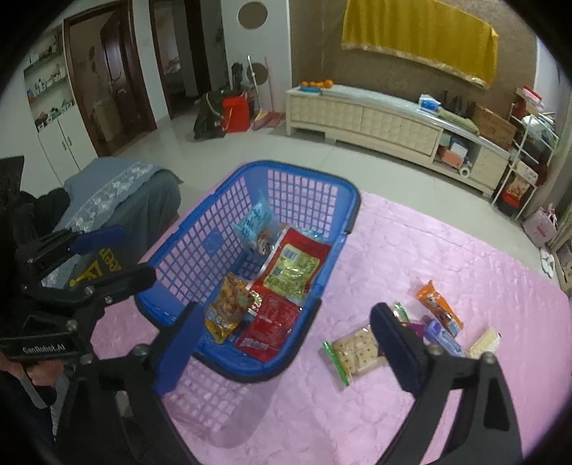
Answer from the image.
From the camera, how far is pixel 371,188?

117.6 centimeters.

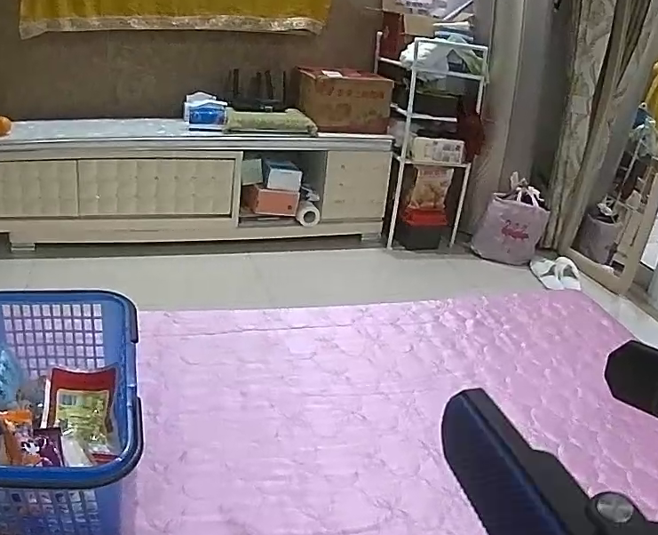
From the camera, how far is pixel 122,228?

181.5 centimeters.

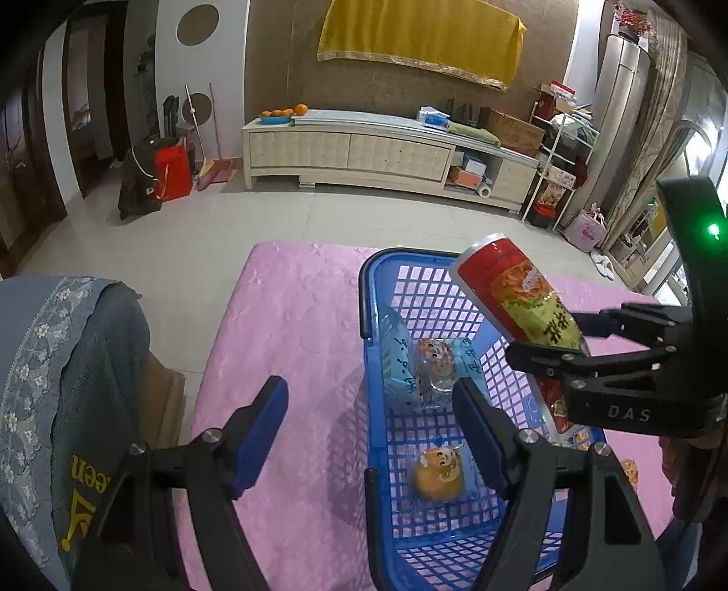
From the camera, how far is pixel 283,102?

134.5 centimeters.

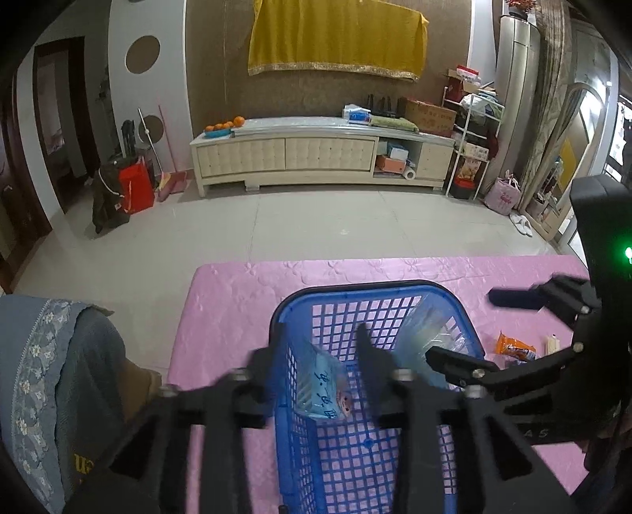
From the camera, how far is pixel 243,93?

129.5 centimeters.

